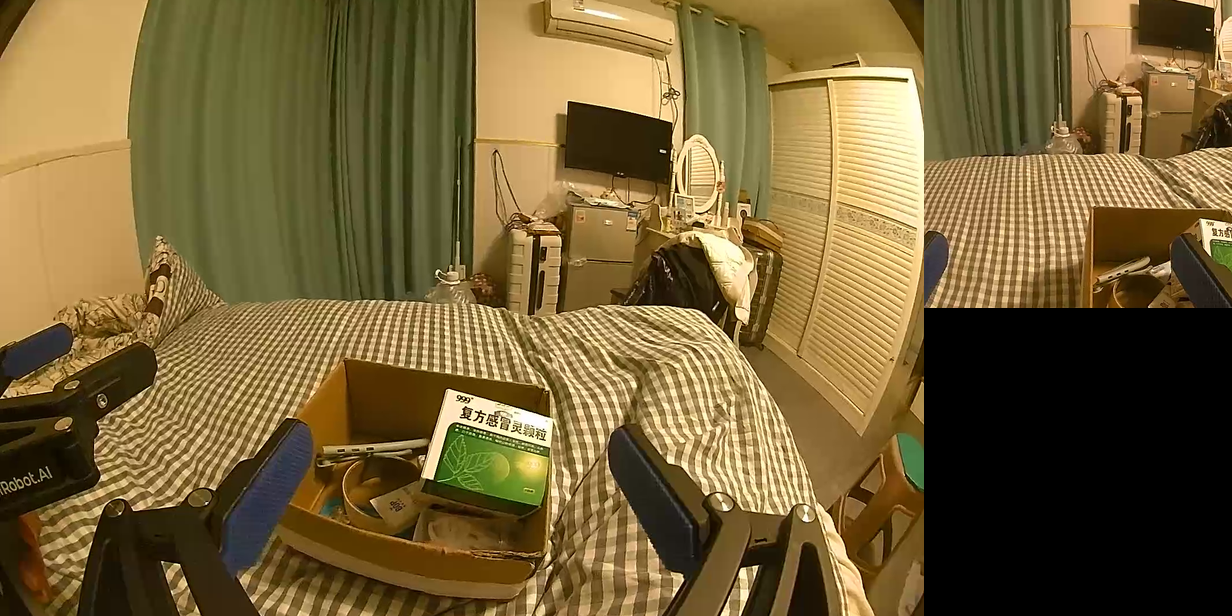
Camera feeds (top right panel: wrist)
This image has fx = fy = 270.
Check: pixel [1158, 6] nearer than 1 meter to camera? Return a boolean. False
Check: the checked bedspread at pixel [1004, 208] nearer than 0.2 meters to camera? Return a boolean. False
Check: the green medicine box at pixel [1231, 248] nearer than 0.4 meters to camera? Return a boolean. True
